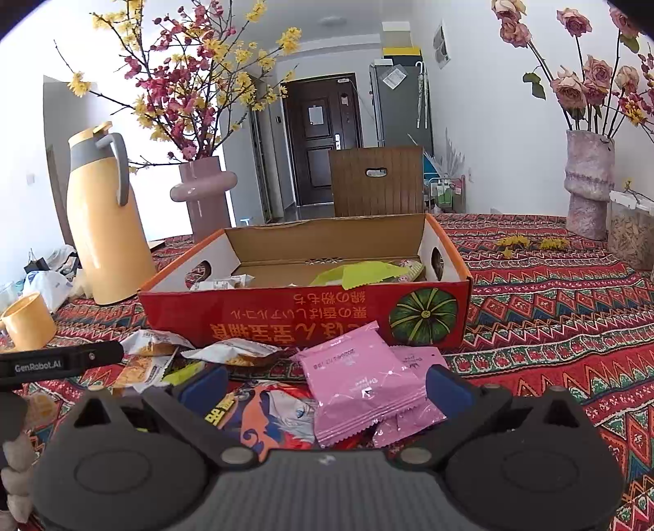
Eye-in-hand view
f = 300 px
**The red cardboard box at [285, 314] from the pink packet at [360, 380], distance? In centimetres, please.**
9.8 centimeters

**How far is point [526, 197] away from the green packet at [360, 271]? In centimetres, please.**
116.4 centimeters

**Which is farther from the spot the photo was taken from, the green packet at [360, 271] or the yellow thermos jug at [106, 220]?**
The yellow thermos jug

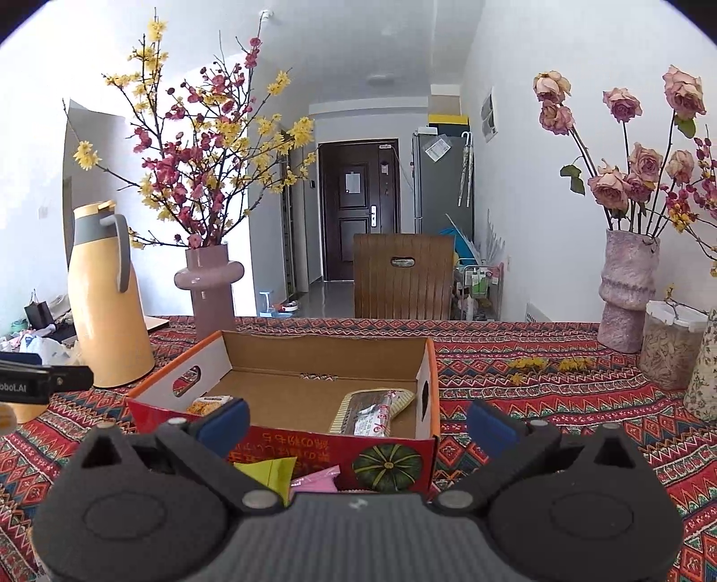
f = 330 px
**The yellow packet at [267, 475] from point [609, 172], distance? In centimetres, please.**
58.5 centimeters

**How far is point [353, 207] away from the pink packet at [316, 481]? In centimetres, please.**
481.3 centimeters

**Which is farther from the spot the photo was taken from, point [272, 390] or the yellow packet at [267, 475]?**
Point [272, 390]

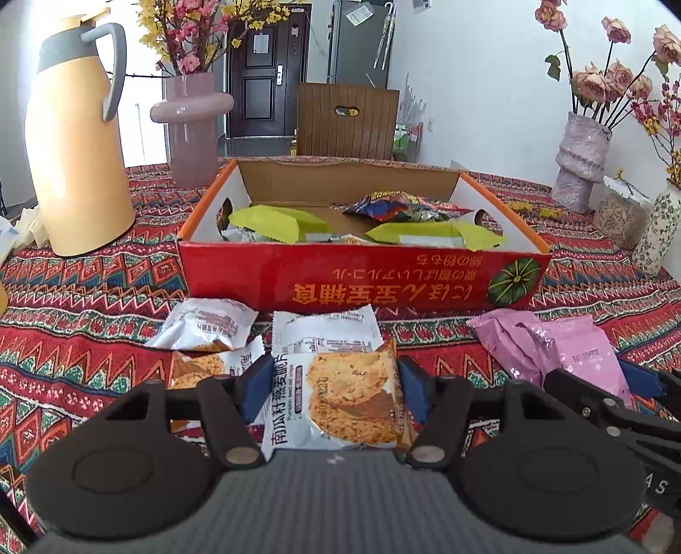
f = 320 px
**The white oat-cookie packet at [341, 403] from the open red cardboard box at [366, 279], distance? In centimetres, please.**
13.3 centimeters

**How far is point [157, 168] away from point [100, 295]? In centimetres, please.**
46.5 centimeters

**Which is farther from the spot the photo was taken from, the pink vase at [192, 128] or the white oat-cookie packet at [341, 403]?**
The pink vase

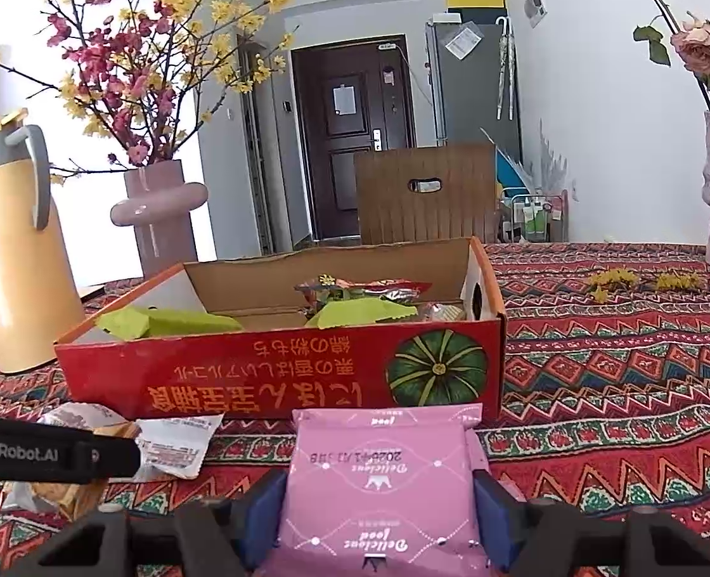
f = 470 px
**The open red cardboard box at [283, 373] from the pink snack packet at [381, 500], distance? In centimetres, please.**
16.6 centimeters

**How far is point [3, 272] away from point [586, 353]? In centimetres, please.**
59.9 centimeters

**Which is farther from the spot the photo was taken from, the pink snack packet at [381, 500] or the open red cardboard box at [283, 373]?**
The open red cardboard box

